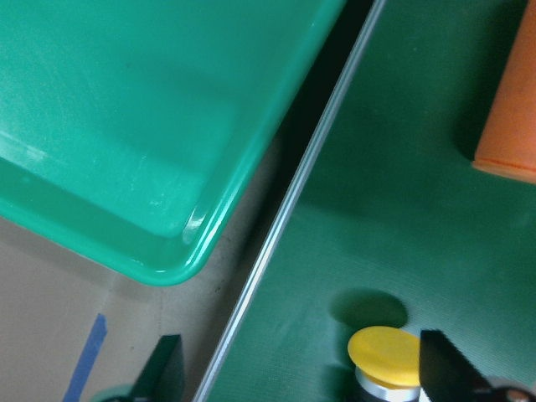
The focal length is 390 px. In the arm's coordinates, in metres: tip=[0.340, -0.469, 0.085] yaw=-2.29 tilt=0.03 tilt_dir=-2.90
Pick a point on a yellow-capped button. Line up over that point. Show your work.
Yellow-capped button: pixel (383, 352)
Where the gripper would land: (288, 290)
Offset right in the image ~ 0.045 m
Offset up in the image ~ -0.022 m
Image right, in the arm's axes = (cos(yaw), sin(yaw)) = (cos(-2.29), sin(-2.29)) = (-0.659, -0.752)
Image up, in the arm's axes = (-sin(yaw), cos(yaw)) = (0.752, -0.659)
Move = offset right * image right + offset up * image up = 0.045 * (-0.659, -0.752) + (-0.022) * (0.752, -0.659) = (-0.046, -0.019) m
New position = tip + move = (0.340, -0.469) + (-0.046, -0.019) = (0.294, -0.488) m
Distance to move = sqrt((-0.046)**2 + (-0.019)**2) = 0.050 m
Lined up before moving (within 0.02 m)? 0.050 >= 0.02, so no
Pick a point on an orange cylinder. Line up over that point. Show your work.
Orange cylinder: pixel (507, 146)
Where the gripper would land: (288, 290)
Offset right in the image ~ 0.096 m
Offset up in the image ~ 0.077 m
Image right, in the arm's axes = (cos(yaw), sin(yaw)) = (cos(-2.29), sin(-2.29)) = (-0.659, -0.752)
Image up, in the arm's axes = (-sin(yaw), cos(yaw)) = (0.752, -0.659)
Move = offset right * image right + offset up * image up = 0.096 * (-0.659, -0.752) + 0.077 * (0.752, -0.659) = (-0.005, -0.123) m
New position = tip + move = (0.340, -0.469) + (-0.005, -0.123) = (0.335, -0.592) m
Distance to move = sqrt((-0.005)**2 + (-0.123)**2) = 0.123 m
Lined up before moving (within 0.02 m)? 0.123 >= 0.02, so no
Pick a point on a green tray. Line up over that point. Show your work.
Green tray: pixel (144, 108)
Where the gripper would land: (288, 290)
Offset right in the image ~ -0.080 m
Offset up in the image ~ 0.103 m
Image right, in the arm's axes = (cos(yaw), sin(yaw)) = (cos(-2.29), sin(-2.29)) = (-0.659, -0.752)
Image up, in the arm's axes = (-sin(yaw), cos(yaw)) = (0.752, -0.659)
Move = offset right * image right + offset up * image up = -0.080 * (-0.659, -0.752) + 0.103 * (0.752, -0.659) = (0.130, -0.008) m
New position = tip + move = (0.340, -0.469) + (0.130, -0.008) = (0.470, -0.477) m
Distance to move = sqrt(0.130**2 + (-0.008)**2) = 0.130 m
Lined up before moving (within 0.02 m)? 0.130 >= 0.02, so no
